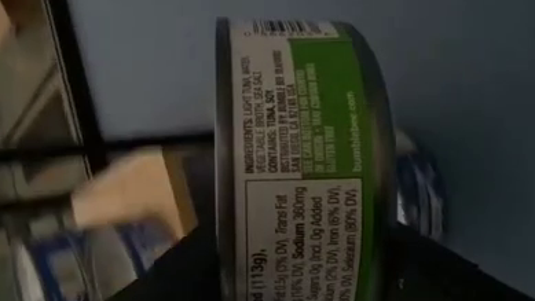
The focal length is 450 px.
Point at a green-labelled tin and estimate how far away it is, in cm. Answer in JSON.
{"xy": [304, 182], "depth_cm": 8.2}
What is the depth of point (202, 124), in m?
0.31
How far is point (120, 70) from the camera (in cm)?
39.7
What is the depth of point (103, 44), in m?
0.42
